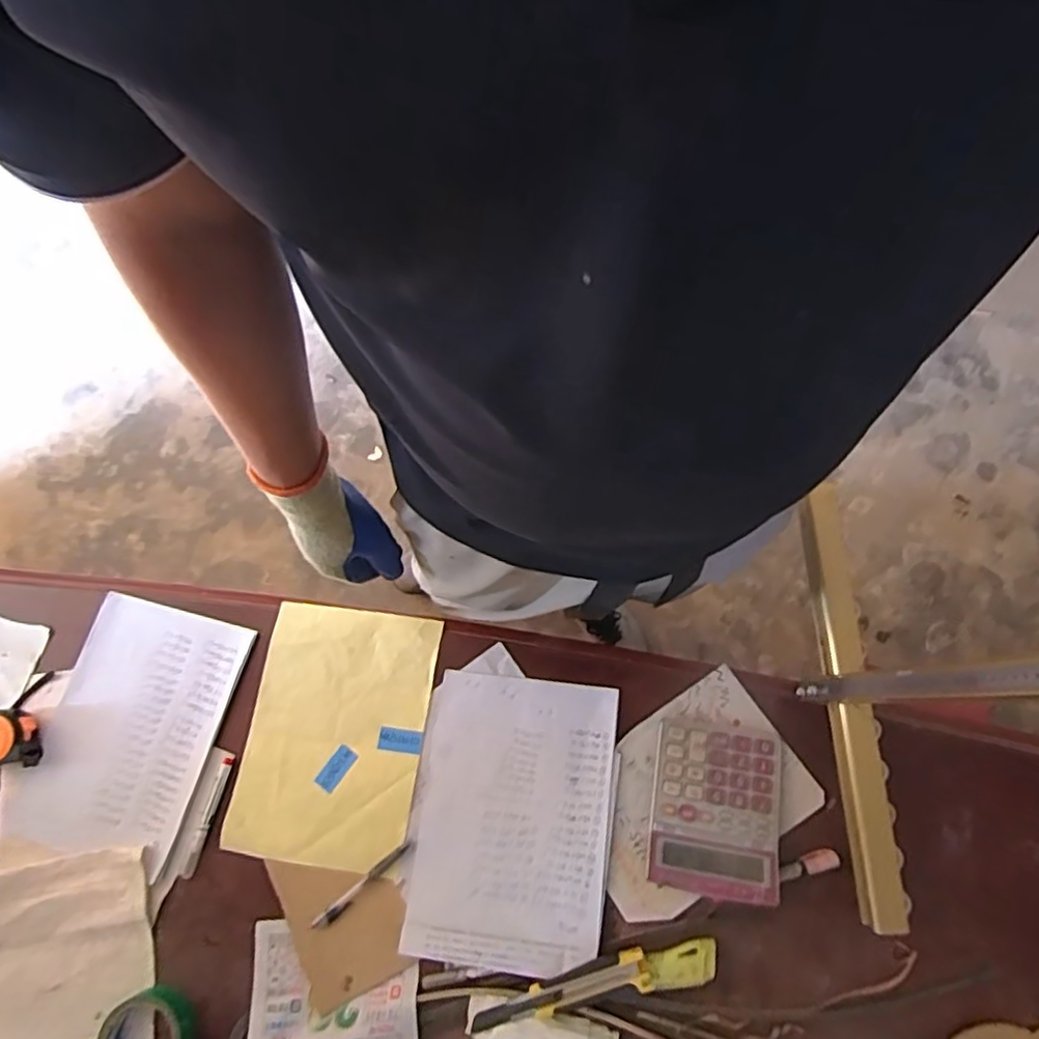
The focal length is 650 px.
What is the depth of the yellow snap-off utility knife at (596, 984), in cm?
66.9
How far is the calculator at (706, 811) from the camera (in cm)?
71.0
